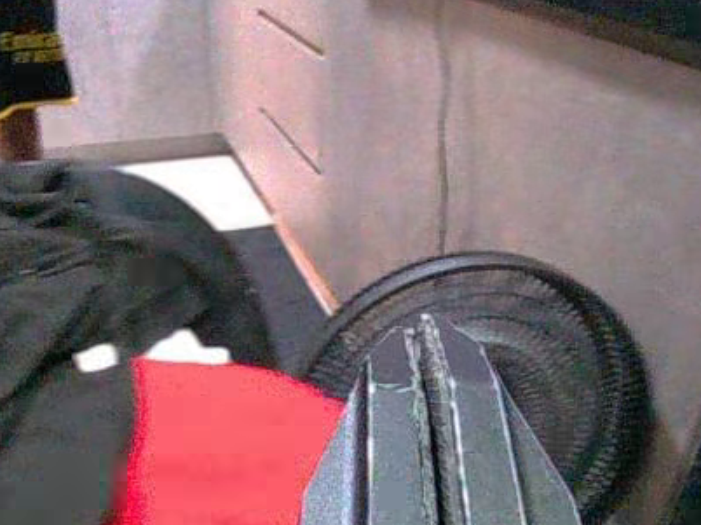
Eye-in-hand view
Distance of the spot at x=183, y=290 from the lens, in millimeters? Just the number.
346

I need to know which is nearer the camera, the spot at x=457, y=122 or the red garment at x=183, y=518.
red garment at x=183, y=518

